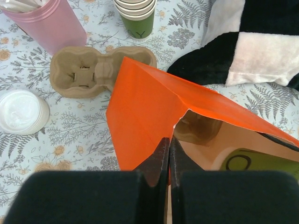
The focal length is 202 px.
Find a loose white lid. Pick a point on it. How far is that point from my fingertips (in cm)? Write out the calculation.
Where the fingertips would meet: at (170, 139), depth ~ 14.9 cm
Loose white lid: at (18, 112), depth ~ 41.0 cm
Forward = object depth - fingertip depth = 41.0 - 14.9 = 26.1 cm
Right of the fingertips ~ -31.8 cm
Down from the fingertips ~ -2.2 cm
Total distance = sqrt(forward**2 + right**2 + down**2) = sqrt(26.1**2 + (-31.8)**2 + (-2.2)**2) = 41.2 cm
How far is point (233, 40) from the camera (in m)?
0.381
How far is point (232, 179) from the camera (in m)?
0.034
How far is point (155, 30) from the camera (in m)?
0.516
